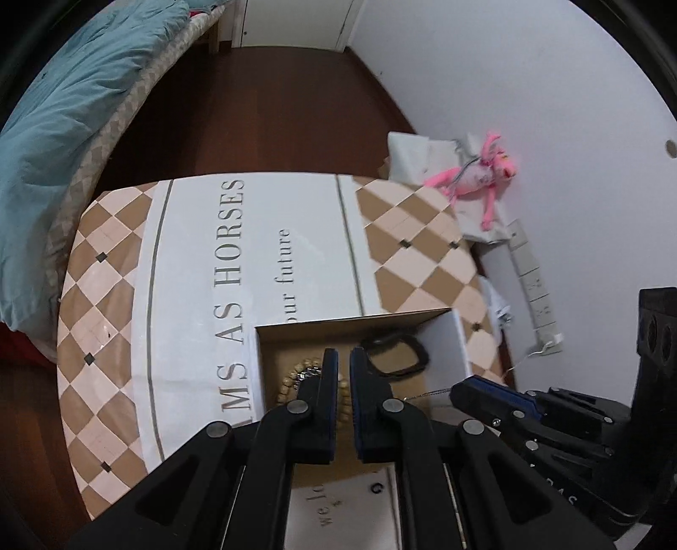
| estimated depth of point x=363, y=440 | 67 millimetres |
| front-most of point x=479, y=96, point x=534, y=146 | Point x=534, y=146 |
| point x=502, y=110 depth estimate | 597 millimetres |
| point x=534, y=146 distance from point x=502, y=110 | 185 millimetres |
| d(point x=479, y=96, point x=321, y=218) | 898 millimetres |
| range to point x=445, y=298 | 312 millimetres |
